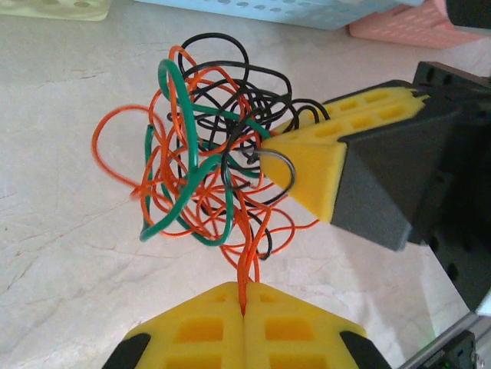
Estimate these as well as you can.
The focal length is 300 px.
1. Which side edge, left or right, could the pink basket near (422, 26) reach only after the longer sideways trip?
left
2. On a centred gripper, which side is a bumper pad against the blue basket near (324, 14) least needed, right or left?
left
